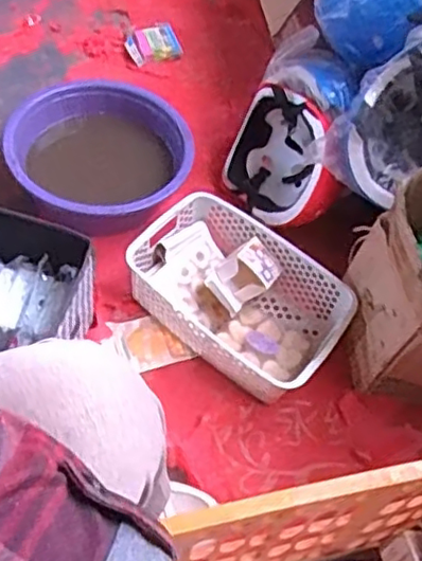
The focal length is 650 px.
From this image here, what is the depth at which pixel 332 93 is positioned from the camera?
958mm

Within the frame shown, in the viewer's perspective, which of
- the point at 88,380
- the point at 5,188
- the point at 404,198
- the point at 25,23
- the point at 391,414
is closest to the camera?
the point at 88,380

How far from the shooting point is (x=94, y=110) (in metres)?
1.08

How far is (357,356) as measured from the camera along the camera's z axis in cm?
93.7

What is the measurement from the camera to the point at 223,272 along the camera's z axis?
3.152 ft

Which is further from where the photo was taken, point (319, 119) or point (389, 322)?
point (319, 119)

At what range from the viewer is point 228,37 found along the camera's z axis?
1.39m

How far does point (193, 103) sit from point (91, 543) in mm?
1068

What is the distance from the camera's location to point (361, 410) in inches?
36.43

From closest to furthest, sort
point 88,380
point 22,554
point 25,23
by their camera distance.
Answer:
point 22,554, point 88,380, point 25,23

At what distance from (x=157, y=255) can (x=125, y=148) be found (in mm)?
235

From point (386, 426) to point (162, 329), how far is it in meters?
0.33

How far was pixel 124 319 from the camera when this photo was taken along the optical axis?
954mm

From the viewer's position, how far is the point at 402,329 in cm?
81.6

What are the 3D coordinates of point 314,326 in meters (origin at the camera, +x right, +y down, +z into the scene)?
(0.153, 0.067, 1.003)

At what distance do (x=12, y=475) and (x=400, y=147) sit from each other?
2.558 ft

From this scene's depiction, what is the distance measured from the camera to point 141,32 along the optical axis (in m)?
1.31

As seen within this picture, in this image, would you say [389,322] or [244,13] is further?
[244,13]

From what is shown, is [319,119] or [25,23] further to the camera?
[25,23]

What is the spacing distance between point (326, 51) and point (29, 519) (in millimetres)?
868

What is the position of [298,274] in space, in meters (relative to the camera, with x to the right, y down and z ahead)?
(0.128, -0.011, 0.981)

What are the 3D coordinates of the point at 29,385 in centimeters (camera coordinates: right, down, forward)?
(-10.5, 6.0, 37.6)

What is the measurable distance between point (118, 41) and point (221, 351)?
76.9cm
